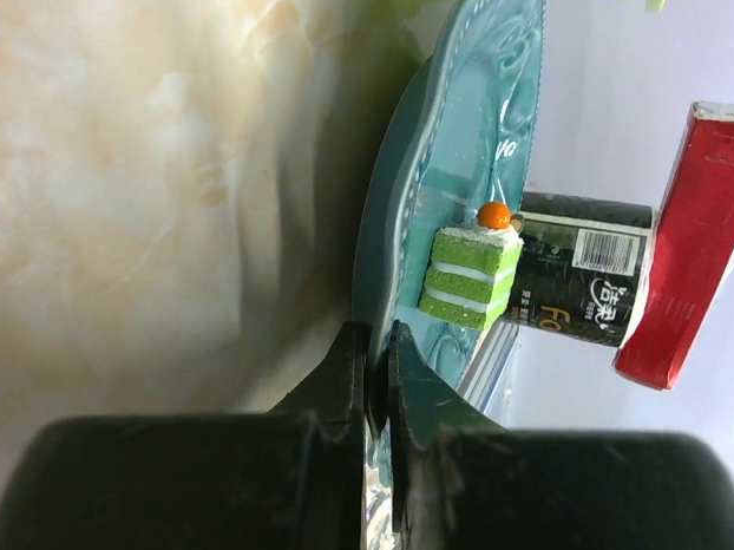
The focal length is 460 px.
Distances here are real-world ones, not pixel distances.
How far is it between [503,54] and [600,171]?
309 mm

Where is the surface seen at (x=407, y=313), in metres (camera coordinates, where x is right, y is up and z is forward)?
(0.016, -0.015, 0.185)

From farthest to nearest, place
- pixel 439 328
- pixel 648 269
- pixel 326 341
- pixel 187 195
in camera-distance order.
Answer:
pixel 648 269 > pixel 439 328 > pixel 326 341 > pixel 187 195

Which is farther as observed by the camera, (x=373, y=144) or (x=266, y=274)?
(x=373, y=144)

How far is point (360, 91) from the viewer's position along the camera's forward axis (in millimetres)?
143

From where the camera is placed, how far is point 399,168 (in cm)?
10.3

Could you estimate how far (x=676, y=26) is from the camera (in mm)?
370

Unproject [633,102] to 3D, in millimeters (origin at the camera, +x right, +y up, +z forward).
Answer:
(241, 156, 407)

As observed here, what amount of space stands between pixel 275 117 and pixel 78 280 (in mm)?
58

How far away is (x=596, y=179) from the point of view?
450 millimetres

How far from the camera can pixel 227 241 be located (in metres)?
0.105

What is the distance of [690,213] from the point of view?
0.265 m

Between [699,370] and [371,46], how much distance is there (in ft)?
1.732

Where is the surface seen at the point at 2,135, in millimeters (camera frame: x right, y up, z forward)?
(-50, 19, 64)

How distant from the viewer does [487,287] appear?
6.81 inches

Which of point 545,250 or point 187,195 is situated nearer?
point 187,195

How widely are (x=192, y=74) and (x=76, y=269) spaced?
42mm

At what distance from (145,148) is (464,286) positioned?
0.125 meters

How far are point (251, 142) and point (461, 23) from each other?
5.7 centimetres

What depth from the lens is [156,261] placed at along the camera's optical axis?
0.090 metres

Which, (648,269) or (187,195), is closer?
(187,195)

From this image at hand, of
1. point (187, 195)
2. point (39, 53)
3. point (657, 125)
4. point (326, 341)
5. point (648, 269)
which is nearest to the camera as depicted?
point (39, 53)

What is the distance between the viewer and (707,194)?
10.08 inches
